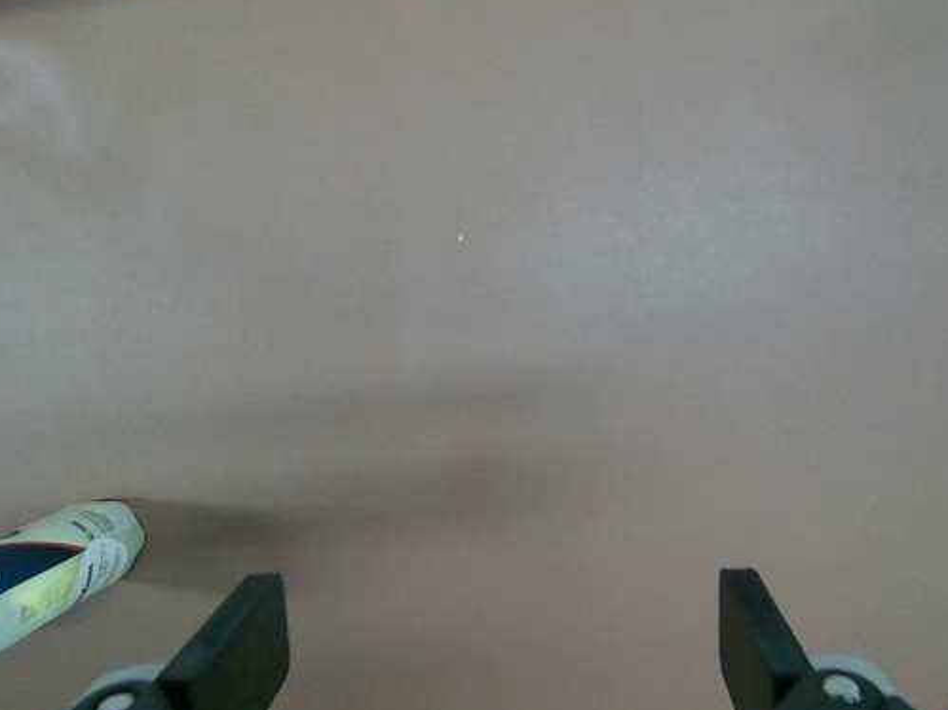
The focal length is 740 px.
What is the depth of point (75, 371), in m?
0.65
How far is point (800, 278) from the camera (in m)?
0.63
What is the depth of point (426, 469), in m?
0.64
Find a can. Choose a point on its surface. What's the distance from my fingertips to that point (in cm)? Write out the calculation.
Where the fingertips would meet: pixel (503, 583), depth ~ 16.4 cm
Can: pixel (25, 579), depth ~ 50.2 cm
Ahead = object depth - fingertip depth = 50.2 - 16.4 = 33.8 cm
Right of the fingertips ~ -35.2 cm
Down from the fingertips ~ 12.2 cm
Total distance = sqrt(ahead**2 + right**2 + down**2) = sqrt(33.8**2 + (-35.2)**2 + 12.2**2) = 50.3 cm
